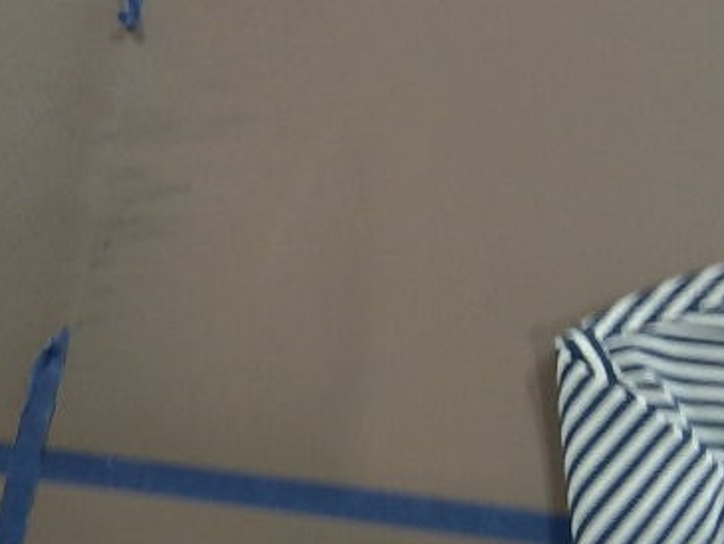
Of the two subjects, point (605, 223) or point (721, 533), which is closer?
point (721, 533)

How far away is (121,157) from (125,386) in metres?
0.079

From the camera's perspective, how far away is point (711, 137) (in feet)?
0.996

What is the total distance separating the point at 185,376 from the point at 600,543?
13.4 cm

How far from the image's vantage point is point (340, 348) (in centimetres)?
28.7

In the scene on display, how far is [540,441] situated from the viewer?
27.4cm

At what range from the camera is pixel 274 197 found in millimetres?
306

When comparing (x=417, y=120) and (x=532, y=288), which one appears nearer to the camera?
(x=532, y=288)

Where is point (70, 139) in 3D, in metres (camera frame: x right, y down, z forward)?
(-0.099, -0.045, 0.318)

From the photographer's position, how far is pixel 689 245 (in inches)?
11.48

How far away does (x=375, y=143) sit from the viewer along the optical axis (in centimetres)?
31.0

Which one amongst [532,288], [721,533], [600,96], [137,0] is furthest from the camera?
[137,0]

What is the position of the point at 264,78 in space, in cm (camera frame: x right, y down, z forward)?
(-3.3, -6.6, 32.1)

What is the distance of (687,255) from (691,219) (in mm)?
12

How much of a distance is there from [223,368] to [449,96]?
0.118m

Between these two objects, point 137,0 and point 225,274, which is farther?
point 137,0

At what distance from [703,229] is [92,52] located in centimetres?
21.4

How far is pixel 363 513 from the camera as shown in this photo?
0.884 feet

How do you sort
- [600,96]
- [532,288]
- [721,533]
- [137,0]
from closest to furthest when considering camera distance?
[721,533] → [532,288] → [600,96] → [137,0]

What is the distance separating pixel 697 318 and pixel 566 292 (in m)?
0.039

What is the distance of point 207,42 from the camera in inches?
12.88

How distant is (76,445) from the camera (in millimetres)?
281

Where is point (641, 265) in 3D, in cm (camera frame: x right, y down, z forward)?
(8.8, -0.2, 29.0)
